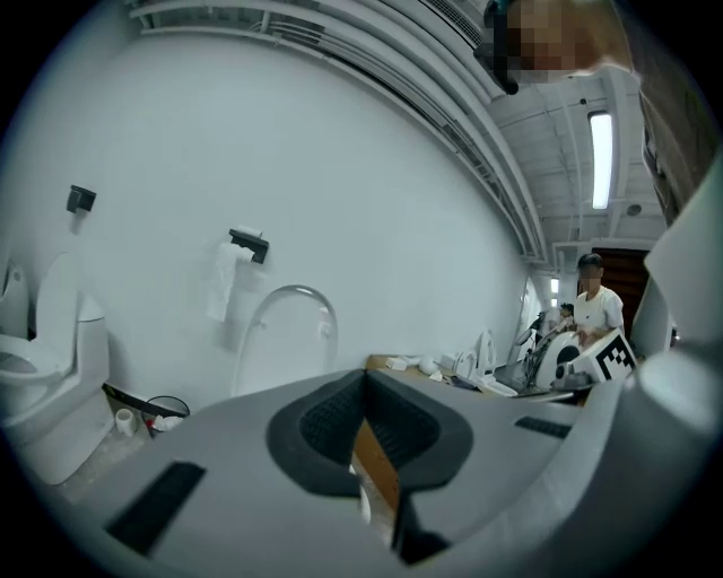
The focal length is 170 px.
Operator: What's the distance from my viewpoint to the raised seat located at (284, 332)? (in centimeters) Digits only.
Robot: 59.7
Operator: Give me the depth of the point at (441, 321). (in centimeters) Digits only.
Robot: 134.3
